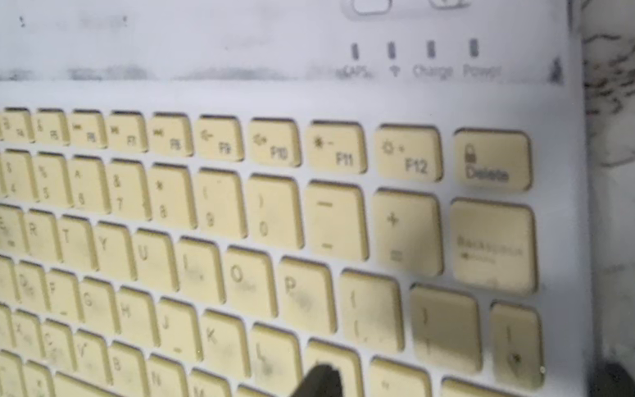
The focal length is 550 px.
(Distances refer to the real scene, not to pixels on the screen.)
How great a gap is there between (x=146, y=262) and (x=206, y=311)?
0.02 m

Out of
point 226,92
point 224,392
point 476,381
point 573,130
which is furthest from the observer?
point 224,392

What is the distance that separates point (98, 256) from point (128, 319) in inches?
0.69

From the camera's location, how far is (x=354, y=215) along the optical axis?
0.360 ft

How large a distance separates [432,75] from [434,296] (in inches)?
1.49

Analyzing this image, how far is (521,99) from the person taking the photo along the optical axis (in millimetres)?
82

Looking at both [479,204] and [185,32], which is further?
[185,32]

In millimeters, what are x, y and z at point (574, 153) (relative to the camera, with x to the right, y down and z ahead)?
(39, -6, 79)

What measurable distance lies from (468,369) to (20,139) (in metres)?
0.14

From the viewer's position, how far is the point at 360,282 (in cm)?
11.4

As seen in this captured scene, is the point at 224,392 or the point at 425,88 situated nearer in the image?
the point at 425,88

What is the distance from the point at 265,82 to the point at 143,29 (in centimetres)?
3.9

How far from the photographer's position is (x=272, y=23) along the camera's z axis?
4.40 inches

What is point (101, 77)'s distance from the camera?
15.2cm

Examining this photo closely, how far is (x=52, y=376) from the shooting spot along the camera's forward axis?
210 mm

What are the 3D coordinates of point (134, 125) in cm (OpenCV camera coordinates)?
(-4.2, -1.8, 14.7)

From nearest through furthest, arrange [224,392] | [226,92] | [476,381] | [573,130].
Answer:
[573,130], [476,381], [226,92], [224,392]

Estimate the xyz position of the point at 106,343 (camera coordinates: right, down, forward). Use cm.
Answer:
(-5.5, 3.5, 18.5)

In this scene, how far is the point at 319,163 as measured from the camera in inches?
4.43

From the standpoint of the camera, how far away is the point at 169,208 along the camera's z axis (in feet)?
0.48

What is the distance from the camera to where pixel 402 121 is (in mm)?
98

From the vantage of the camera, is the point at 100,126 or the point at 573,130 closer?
the point at 573,130

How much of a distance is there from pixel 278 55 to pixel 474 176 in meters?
0.05
